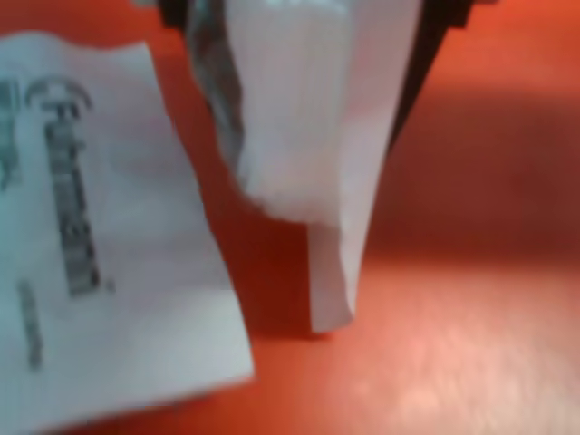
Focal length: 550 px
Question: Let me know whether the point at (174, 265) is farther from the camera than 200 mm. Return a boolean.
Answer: false

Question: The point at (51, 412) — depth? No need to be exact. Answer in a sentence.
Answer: The camera depth at the point at (51, 412) is 72 mm.

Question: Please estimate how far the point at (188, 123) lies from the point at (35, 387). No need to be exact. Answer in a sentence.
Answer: From the point at (188, 123) to the point at (35, 387) it is 62 mm.

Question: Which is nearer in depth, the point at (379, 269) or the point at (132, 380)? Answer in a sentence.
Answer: Comparing the point at (379, 269) with the point at (132, 380), the nearer to the camera is the point at (132, 380).

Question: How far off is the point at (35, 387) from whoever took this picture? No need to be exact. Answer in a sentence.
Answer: The estimated depth of the point at (35, 387) from the camera is 72 mm.

